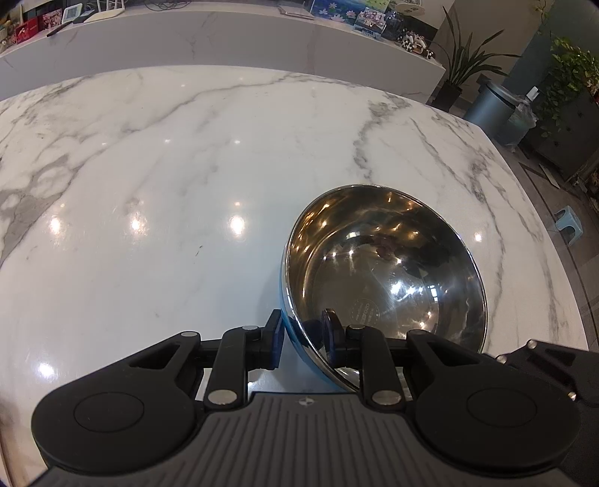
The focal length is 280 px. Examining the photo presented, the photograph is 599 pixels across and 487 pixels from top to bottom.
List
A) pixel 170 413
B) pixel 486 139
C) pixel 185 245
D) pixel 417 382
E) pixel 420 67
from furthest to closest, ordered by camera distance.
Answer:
pixel 420 67
pixel 486 139
pixel 185 245
pixel 417 382
pixel 170 413

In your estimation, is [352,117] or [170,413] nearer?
[170,413]

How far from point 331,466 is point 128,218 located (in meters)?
0.214

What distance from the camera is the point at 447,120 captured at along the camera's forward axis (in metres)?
0.455

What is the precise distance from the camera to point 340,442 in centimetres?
4.6

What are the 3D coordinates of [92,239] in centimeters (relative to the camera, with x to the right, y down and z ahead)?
(-16.2, -0.8, 16.8)

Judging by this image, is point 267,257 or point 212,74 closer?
point 267,257

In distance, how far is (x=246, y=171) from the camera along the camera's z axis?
0.240m

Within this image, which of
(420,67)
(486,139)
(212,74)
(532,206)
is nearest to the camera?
(212,74)

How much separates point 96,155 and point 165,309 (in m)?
0.178

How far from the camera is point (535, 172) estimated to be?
5.389ft

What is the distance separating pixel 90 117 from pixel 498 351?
1.687ft

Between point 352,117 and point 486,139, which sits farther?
point 486,139

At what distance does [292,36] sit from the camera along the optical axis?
99.2cm

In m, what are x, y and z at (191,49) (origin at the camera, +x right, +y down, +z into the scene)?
(-0.510, -0.898, 0.939)

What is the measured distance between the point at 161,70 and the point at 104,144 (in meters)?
0.177

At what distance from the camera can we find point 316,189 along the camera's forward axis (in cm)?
25.1

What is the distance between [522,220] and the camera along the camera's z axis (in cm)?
35.9

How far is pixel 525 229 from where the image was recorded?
1.142 feet

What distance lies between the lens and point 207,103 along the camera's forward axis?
281mm

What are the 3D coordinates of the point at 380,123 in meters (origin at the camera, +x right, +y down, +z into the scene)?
(0.106, -0.177, 0.355)

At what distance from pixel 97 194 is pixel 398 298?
0.820ft

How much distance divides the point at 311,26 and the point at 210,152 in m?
1.159
